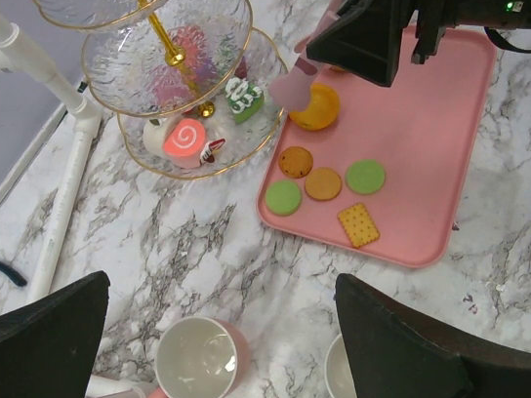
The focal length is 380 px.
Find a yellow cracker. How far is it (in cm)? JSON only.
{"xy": [355, 219], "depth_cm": 44.3}
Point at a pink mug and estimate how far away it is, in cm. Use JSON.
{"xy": [203, 353], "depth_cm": 44.1}
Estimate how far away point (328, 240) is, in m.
0.45
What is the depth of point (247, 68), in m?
0.54
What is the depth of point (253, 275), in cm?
46.6
